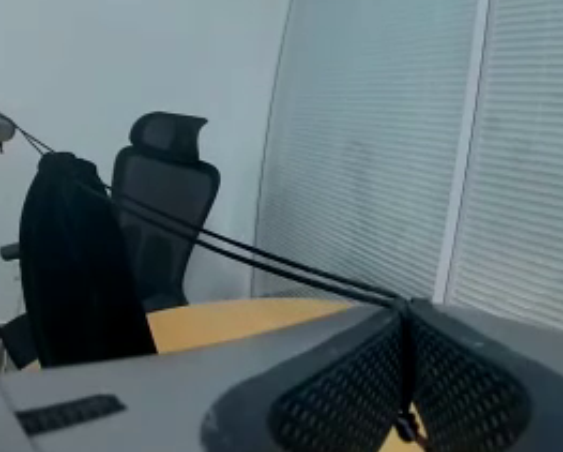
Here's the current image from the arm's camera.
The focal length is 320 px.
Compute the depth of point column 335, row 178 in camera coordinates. 45in
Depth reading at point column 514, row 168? 22in
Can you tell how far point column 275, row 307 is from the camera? 33in
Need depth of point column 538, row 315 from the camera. 22in
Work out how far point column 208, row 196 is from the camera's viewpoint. 45in
